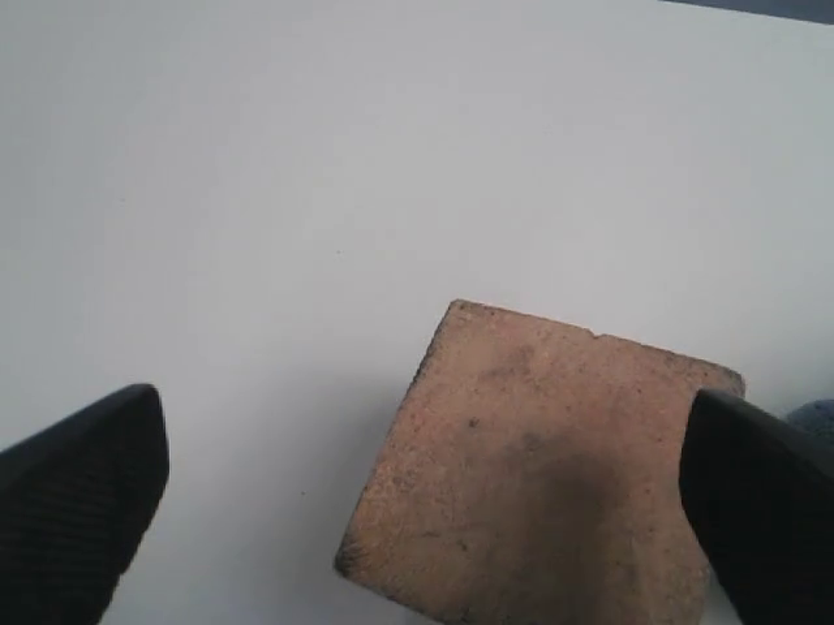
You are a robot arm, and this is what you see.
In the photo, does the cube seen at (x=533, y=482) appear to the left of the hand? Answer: no
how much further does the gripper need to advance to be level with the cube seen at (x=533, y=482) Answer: 1.6 cm
